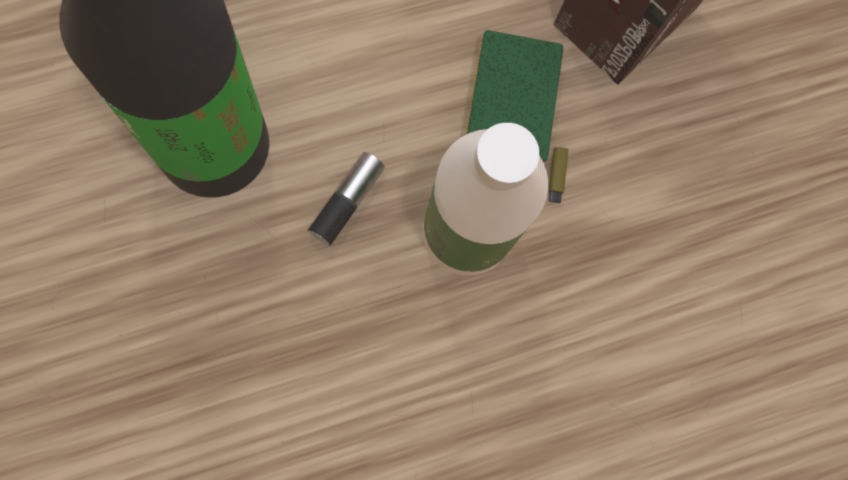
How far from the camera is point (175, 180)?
548 mm

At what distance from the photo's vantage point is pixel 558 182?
582 mm

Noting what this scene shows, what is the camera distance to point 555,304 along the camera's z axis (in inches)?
22.54

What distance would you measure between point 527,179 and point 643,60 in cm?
24.2

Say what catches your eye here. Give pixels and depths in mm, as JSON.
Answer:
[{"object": "sponge", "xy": [516, 85], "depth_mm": 577}, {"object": "bottle", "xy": [484, 198], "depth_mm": 433}]

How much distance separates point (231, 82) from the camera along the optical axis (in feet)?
1.44

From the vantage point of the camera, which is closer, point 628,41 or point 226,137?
point 226,137

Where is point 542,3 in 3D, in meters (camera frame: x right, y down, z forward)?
(0.086, -0.171, 0.618)

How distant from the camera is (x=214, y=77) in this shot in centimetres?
41.4

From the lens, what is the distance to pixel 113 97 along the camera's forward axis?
15.93 inches

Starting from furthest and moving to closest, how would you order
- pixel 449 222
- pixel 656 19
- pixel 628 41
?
pixel 628 41
pixel 656 19
pixel 449 222

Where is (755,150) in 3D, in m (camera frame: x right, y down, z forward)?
(0.235, -0.063, 0.605)

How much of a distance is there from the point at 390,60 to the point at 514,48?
3.45 inches

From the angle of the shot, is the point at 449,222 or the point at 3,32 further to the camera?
the point at 3,32

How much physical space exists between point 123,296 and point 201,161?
0.12m

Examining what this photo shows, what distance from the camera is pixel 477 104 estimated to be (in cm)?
57.3

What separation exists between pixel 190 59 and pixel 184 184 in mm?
173

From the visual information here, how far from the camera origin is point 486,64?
22.80 inches
